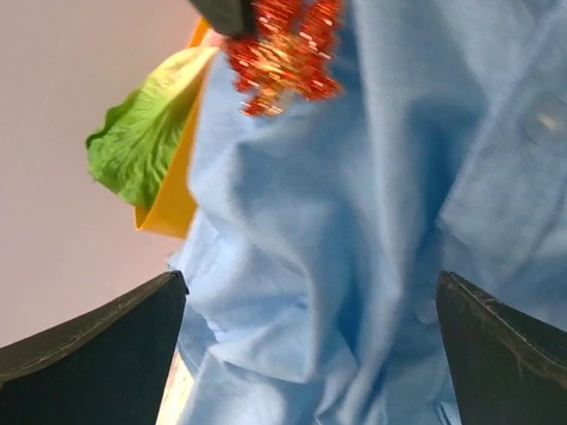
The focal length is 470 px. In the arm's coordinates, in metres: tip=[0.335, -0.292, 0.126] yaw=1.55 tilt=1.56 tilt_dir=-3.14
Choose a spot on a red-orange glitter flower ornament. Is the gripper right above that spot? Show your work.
Red-orange glitter flower ornament: at (282, 62)
Going straight down, the gripper lands at: (382, 307)
Error right in the image ≈ 0.037 m (measured parallel to the ground, though from here the point appears left of the landing spot)
Error up in the image ≈ 0.044 m
Image right, in the arm's axes = (cos(yaw), sin(yaw)) = (cos(1.55), sin(1.55)) = (0.021, 1.000)
Image up, in the arm's axes = (-sin(yaw), cos(yaw)) = (-1.000, 0.021)
Move = error right × image right + error up × image up = 0.037 × (0.021, 1.000) + 0.044 × (-1.000, 0.021) = (-0.043, 0.038) m
New position = tip + move = (0.335, -0.292) + (-0.043, 0.038) = (0.292, -0.254) m
Distance to move = √((-0.043)² + 0.038²) = 0.057 m
Lined up (within 0.02 m)? 0.057 ≥ 0.02, so no
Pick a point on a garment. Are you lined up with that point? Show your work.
Garment: at (458, 101)
Going straight down, the gripper lands at: (382, 307)
Error right in the image ≈ 0.060 m
Error up in the image ≈ 0.036 m
Image right, in the arm's axes = (cos(yaw), sin(yaw)) = (cos(1.55), sin(1.55)) = (0.021, 1.000)
Image up, in the arm's axes = (-sin(yaw), cos(yaw)) = (-1.000, 0.021)
Move = error right × image right + error up × image up = 0.060 × (0.021, 1.000) + 0.036 × (-1.000, 0.021) = (-0.035, 0.061) m
New position = tip + move = (0.335, -0.292) + (-0.035, 0.061) = (0.300, -0.231) m
Distance to move = √((-0.035)² + 0.061²) = 0.070 m
Lined up (within 0.02 m)? 0.070 ≥ 0.02, so no
